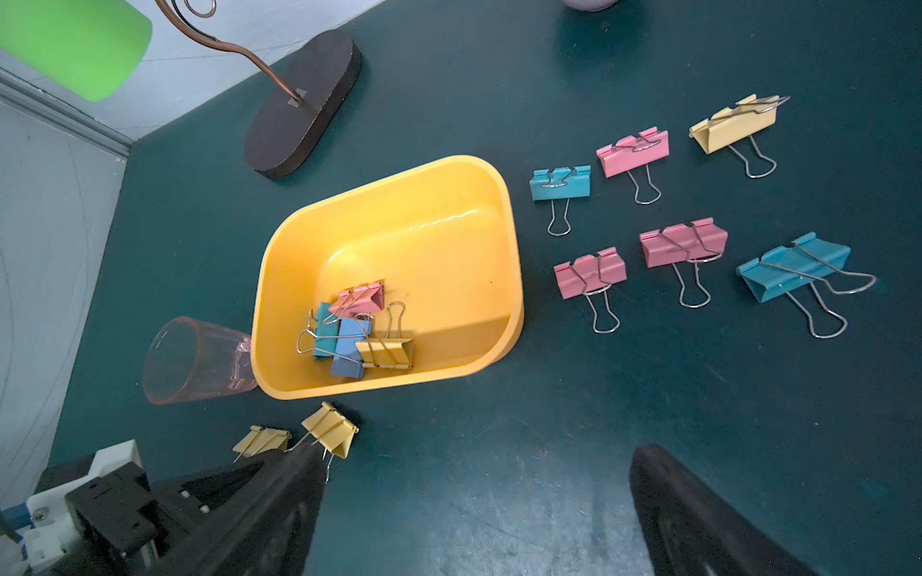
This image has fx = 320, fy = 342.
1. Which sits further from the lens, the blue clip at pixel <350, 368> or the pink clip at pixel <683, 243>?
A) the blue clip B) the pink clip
A) the blue clip
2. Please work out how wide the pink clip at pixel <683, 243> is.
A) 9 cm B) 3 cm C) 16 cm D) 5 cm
B) 3 cm
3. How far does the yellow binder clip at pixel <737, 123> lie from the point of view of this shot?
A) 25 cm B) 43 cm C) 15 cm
A) 25 cm
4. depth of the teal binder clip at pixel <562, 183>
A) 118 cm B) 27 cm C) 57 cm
B) 27 cm
